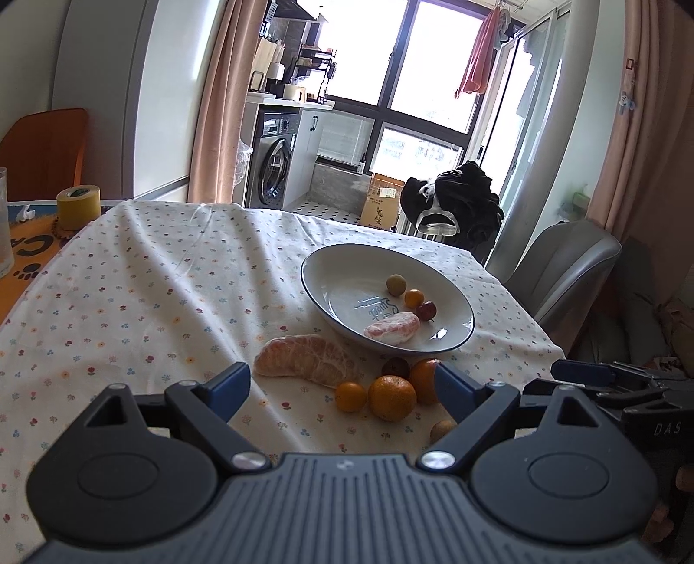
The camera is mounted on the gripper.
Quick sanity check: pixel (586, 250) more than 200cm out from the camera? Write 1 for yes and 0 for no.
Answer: 0
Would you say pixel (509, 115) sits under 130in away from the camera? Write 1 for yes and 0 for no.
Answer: 1
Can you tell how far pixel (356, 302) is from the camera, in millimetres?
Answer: 381
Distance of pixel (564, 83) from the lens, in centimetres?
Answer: 90.8
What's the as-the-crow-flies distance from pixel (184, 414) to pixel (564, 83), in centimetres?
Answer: 156.9
